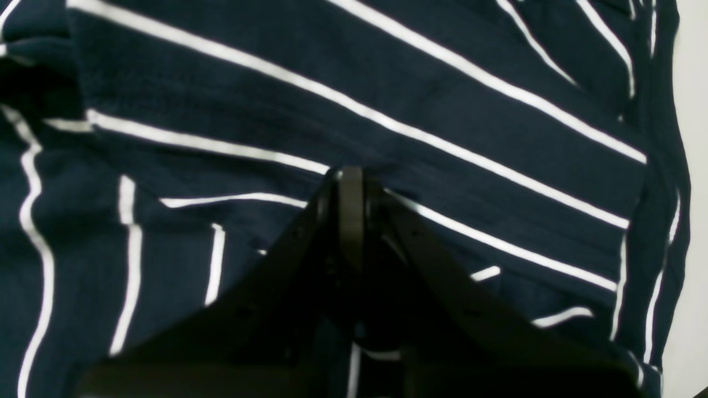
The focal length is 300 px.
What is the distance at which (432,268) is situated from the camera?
69mm

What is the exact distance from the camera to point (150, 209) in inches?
4.73

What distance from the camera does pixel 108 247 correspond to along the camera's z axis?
0.118 metres

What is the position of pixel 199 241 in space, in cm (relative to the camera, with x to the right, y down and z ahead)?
(-6.2, 1.7, 12.3)

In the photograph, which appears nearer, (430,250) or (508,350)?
(508,350)

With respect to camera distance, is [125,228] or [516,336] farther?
[125,228]

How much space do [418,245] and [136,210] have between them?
11.1 cm

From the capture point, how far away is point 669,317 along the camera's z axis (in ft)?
0.555

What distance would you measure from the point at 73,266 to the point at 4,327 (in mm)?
31

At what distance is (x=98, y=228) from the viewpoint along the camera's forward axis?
118 mm

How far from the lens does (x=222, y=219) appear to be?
0.125m

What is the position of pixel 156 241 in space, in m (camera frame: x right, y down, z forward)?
(-0.079, 0.017, 0.120)

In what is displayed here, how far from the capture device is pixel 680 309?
0.171 meters

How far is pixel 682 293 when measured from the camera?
0.172 m

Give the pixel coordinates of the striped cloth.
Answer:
(386, 110)

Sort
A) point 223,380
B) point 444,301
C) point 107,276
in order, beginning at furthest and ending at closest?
point 107,276, point 444,301, point 223,380

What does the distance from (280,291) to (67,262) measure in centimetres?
11.0
